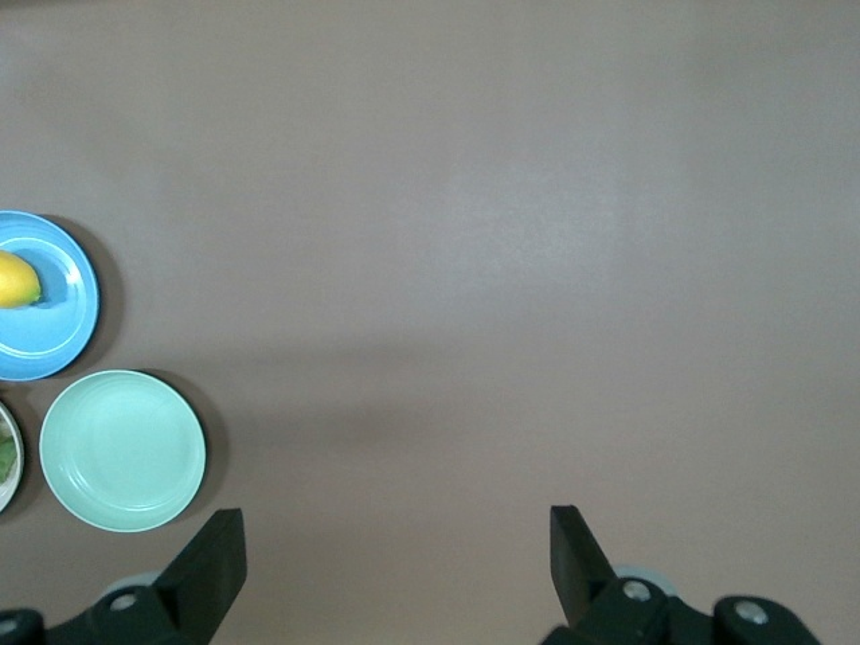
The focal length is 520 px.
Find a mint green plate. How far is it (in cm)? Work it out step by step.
Pixel: (121, 444)
Opposite edges: (40, 451), (204, 451)
Size in the image = 204 - 40 = 164 px
Actual size: about 19.6 cm
Depth = focal length * actual size / size in the image = 520 * 19.6 / 164 = 62.1 cm
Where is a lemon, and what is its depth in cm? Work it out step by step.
Pixel: (19, 281)
Opposite edges: (20, 258), (20, 305)
Size in the image = 305 - 258 = 47 px
Actual size: about 5.3 cm
Depth = focal length * actual size / size in the image = 520 * 5.3 / 47 = 58.6 cm
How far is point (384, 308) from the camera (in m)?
0.618
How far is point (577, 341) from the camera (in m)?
0.617
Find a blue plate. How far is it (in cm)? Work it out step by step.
Pixel: (43, 335)
Opposite edges: (49, 222), (49, 374)
Size in the image = 374 - 222 = 152 px
Actual size: about 17.7 cm
Depth = focal length * actual size / size in the image = 520 * 17.7 / 152 = 60.6 cm
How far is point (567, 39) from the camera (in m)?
0.584
